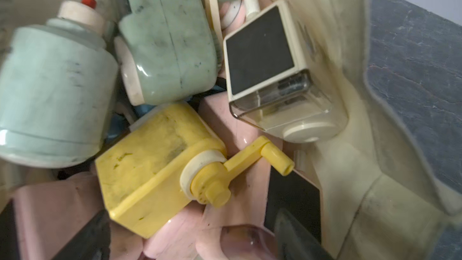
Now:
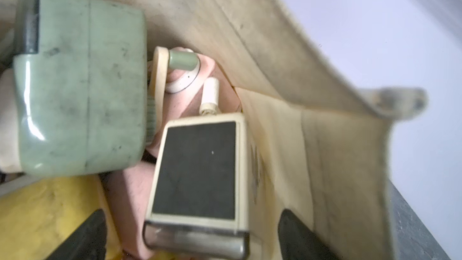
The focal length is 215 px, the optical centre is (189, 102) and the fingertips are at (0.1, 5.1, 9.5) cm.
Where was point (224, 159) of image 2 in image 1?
[275, 33]
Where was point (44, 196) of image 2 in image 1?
[162, 120]
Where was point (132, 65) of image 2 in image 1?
[191, 2]
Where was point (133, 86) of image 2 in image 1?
[196, 16]
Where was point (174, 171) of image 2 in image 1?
[240, 63]
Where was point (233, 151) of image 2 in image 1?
[281, 24]
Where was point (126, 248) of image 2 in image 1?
[228, 147]
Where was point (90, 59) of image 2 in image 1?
[163, 7]
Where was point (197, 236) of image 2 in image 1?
[271, 94]
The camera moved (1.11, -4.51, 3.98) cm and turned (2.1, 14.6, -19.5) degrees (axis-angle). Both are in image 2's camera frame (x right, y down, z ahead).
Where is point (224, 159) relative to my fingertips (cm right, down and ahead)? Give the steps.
Match in image 1: (275, 33)
Lens distortion: small, but non-square pixels can throw off triangulation
Depth ≈ 10.1 cm
Right of the camera ≈ 1.7 cm
Down from the camera ≈ 2.5 cm
From the fingertips = (right, down, depth) - fingertips = (1.7, 2.5, 10.1) - (0.1, 5.1, 9.5) = (1.6, -2.6, 0.6) cm
Would the fingertips close on that exact spot? no
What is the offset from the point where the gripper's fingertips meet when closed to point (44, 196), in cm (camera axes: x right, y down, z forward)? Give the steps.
Match in image 1: (162, 120)
Lens distortion: small
With the camera's turn undone = (162, 120) rotated by (-2.1, -14.6, 19.5) degrees = (98, 109)
Parallax in y = 109 - 196 = -87 px
Pixels from centre = 109 - 102 = 7 px
Depth = (focal length * move down - pixels from centre * move ahead) / parallax = (215 * (-4.51) - 7 * 3.98) / (-87) = (-969.65 - 27.86) / (-87) = -997.51 / (-87) = 11.5 cm
Right of the camera ≈ -7.8 cm
Down from the camera ≈ 4.7 cm
From the fingertips = (right, down, depth) - fingertips = (-7.8, 4.7, 11.5) - (0.1, 5.1, 9.5) = (-7.9, -0.4, 2.0) cm
Would the fingertips close on that exact spot? no
